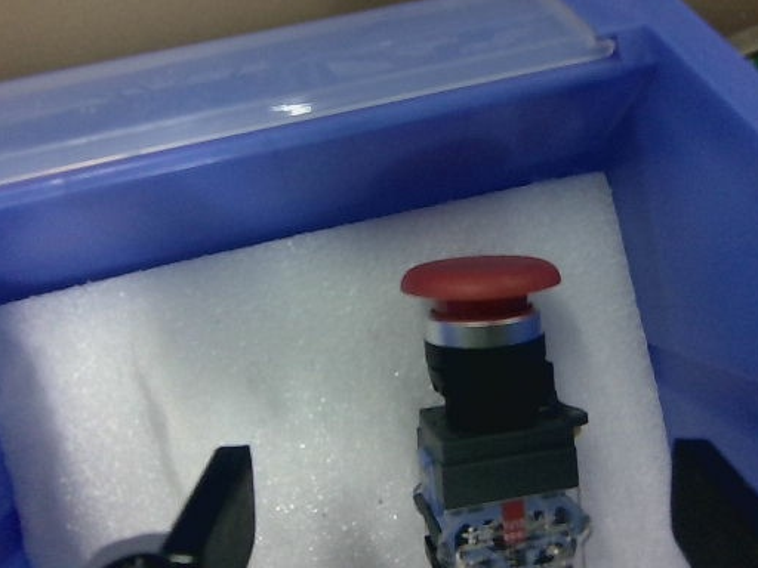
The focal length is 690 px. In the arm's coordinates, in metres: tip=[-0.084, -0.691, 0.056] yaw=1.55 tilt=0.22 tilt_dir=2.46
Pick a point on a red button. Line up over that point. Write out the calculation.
Red button: pixel (486, 369)
Going straight down, the gripper lands at: (456, 461)
Gap right in the image: about 0.007 m
Gap up in the image: about 0.022 m
Image right, in the arm's axes = (cos(yaw), sin(yaw)) = (cos(1.55), sin(1.55)) = (0.021, 1.000)
Image up, in the arm's axes = (-sin(yaw), cos(yaw)) = (-1.000, 0.021)
Move = gap right * image right + gap up * image up = 0.007 * (0.021, 1.000) + 0.022 * (-1.000, 0.021) = (-0.022, 0.007) m
New position = tip + move = (-0.084, -0.691) + (-0.022, 0.007) = (-0.106, -0.684) m
Distance to move = sqrt((-0.022)^2 + 0.007^2) = 0.023 m
Lined up already (within 0.02 m)? 0.023 >= 0.02, so no
